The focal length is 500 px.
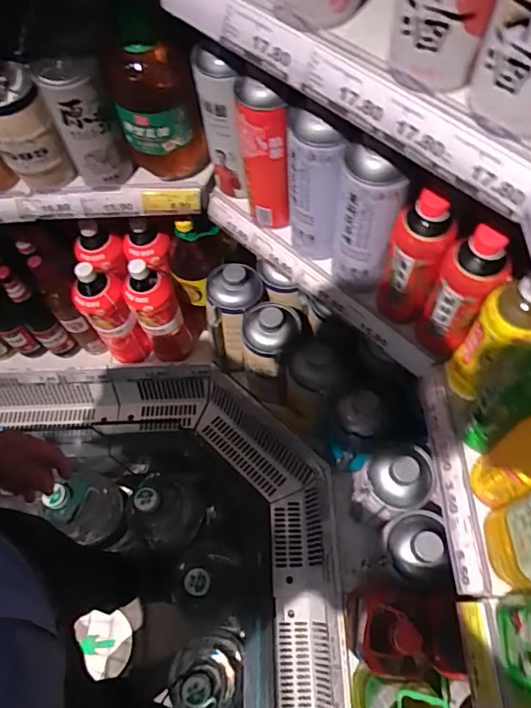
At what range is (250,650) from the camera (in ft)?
3.188

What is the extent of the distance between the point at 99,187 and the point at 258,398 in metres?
0.513

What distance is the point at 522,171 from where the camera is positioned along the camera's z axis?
388 millimetres

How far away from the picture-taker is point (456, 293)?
53.8cm

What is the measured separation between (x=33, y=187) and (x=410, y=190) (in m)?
0.586

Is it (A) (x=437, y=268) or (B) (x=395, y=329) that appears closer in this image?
(A) (x=437, y=268)

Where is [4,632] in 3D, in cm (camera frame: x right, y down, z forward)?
(-19.2, 20.5, 37.1)

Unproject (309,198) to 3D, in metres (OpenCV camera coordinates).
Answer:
(0.055, -0.193, 0.624)

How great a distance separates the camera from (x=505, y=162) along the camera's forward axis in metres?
0.397

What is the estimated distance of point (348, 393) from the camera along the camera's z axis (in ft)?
2.717

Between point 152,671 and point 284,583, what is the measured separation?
0.452 metres

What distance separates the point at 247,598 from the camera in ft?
3.389

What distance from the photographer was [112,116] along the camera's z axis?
74.1 cm

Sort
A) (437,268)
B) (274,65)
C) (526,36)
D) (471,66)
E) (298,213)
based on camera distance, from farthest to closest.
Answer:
(298,213), (437,268), (274,65), (471,66), (526,36)

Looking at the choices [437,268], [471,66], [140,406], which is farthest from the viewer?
[140,406]

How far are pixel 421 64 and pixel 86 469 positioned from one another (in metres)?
1.096

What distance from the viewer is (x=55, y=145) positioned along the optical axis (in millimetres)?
750

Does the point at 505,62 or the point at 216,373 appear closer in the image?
the point at 505,62

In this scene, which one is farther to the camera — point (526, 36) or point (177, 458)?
point (177, 458)

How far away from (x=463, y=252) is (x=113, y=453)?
871 mm

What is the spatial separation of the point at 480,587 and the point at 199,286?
679 millimetres

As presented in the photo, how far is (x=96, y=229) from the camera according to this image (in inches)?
36.56

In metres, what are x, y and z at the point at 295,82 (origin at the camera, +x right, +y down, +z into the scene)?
(0.028, -0.258, 0.479)
